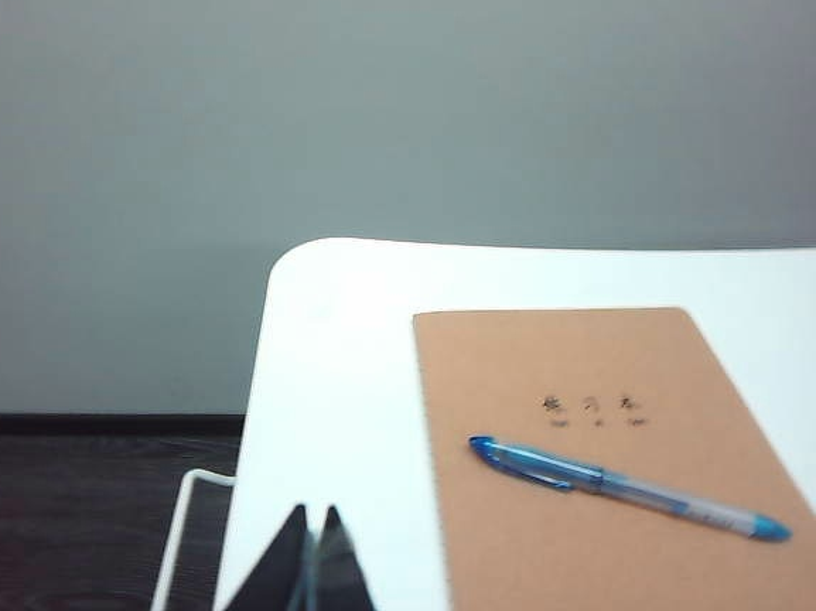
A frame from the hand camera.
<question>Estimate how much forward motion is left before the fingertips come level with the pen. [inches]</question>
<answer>Roughly 6.4 inches</answer>
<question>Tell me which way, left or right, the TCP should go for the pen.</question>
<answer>Right</answer>
